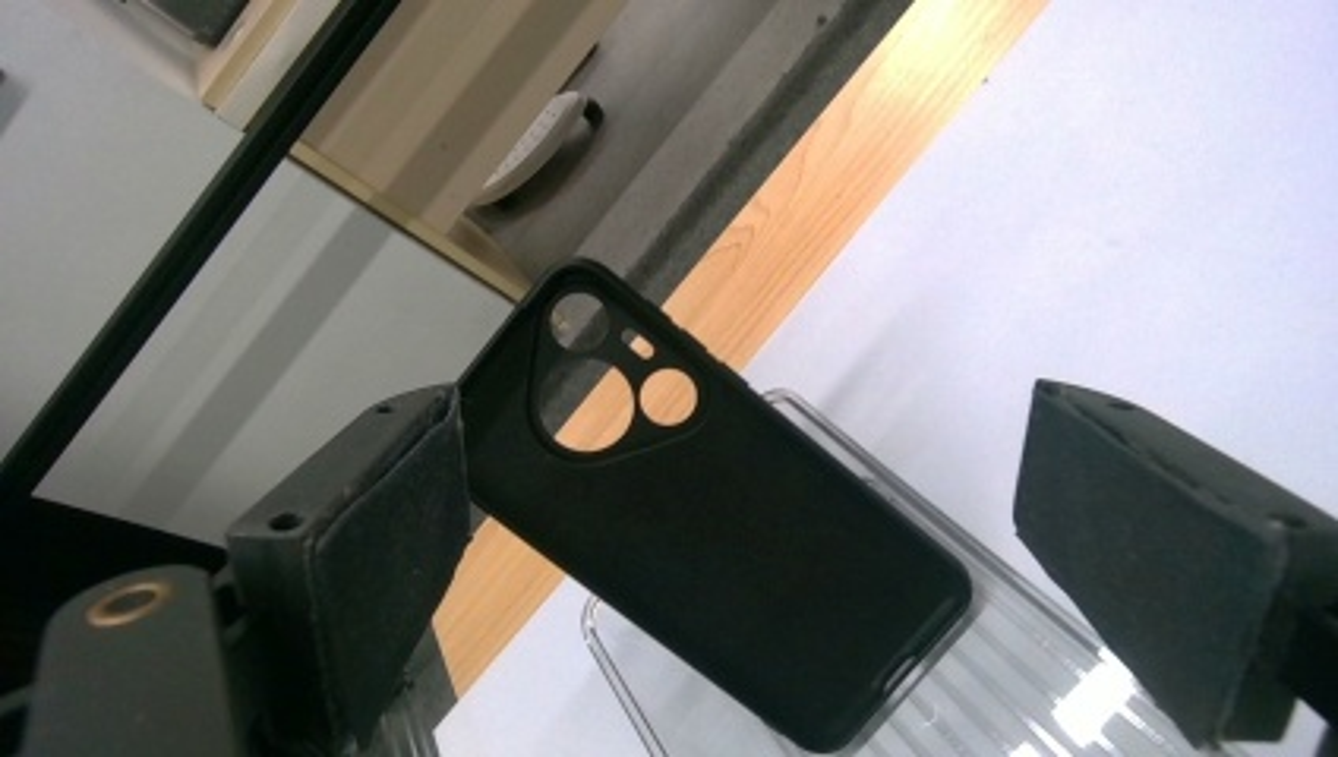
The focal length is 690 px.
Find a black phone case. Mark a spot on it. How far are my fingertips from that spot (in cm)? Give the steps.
Where the fingertips would meet: at (729, 424), depth ≈ 11.4 cm
Black phone case: at (708, 522), depth ≈ 21.3 cm
Forward = object depth − fingertip depth = 21.3 − 11.4 = 9.9 cm
Right of the fingertips ≈ 0.2 cm
Down from the fingertips ≈ 3.7 cm
Straight-line distance = √(forward² + right² + down²) = √(9.9² + 0.2² + 3.7²) = 10.6 cm
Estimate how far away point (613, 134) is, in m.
1.71
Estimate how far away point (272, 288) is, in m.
1.14
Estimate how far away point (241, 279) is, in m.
1.11
